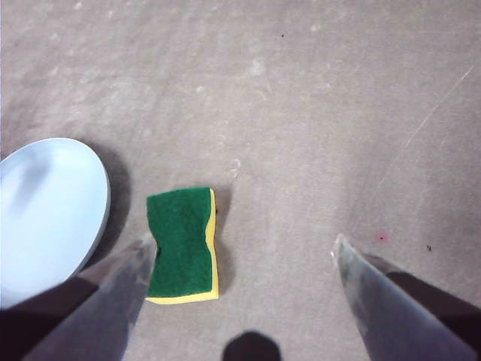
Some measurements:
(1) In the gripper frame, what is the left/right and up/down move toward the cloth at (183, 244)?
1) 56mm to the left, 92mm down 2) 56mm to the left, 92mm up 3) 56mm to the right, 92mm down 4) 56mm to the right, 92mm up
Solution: 1
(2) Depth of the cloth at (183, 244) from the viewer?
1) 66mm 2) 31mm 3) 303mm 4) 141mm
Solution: 3
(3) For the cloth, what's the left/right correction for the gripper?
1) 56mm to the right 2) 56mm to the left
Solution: 2
